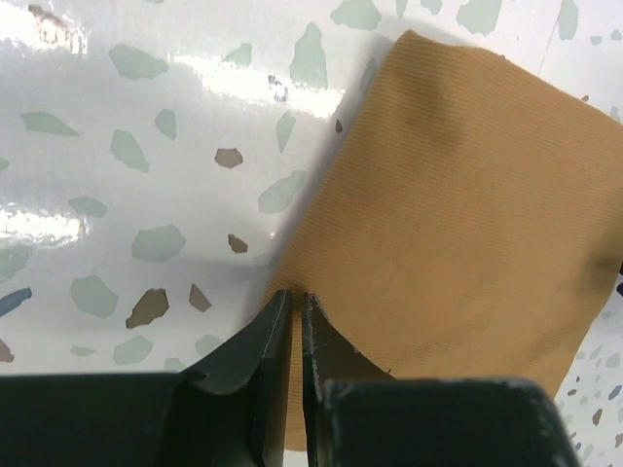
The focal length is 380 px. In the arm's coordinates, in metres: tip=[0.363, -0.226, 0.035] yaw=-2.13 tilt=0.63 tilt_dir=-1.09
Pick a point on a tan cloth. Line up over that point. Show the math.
Tan cloth: pixel (458, 242)
Spot straight below the gripper: (287, 286)
Offset right in the picture ≈ 0.073 m
Offset up in the picture ≈ 0.016 m
Picture right, in the arm's axes = (cos(yaw), sin(yaw)) = (cos(-2.13), sin(-2.13)) = (-0.531, -0.848)
Picture up, in the arm's axes = (-sin(yaw), cos(yaw)) = (0.848, -0.531)
Move = offset right × picture right + offset up × picture up = 0.073 × (-0.531, -0.848) + 0.016 × (0.848, -0.531) = (-0.025, -0.070) m
Goal = tip + move = (0.363, -0.226) + (-0.025, -0.070) = (0.338, -0.296) m
Distance to move = √((-0.025)² + (-0.070)²) = 0.074 m
Lined up before the move (within 0.02 m)? 0.074 ≥ 0.02, so no
